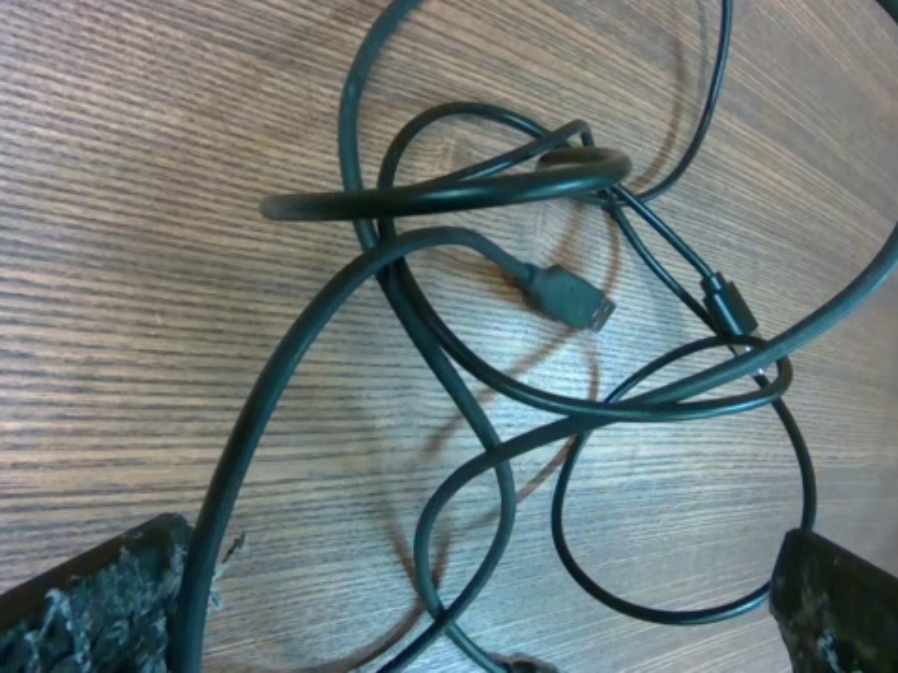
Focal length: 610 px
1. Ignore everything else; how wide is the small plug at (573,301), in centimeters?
1.5 cm
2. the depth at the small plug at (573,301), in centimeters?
19.2 cm
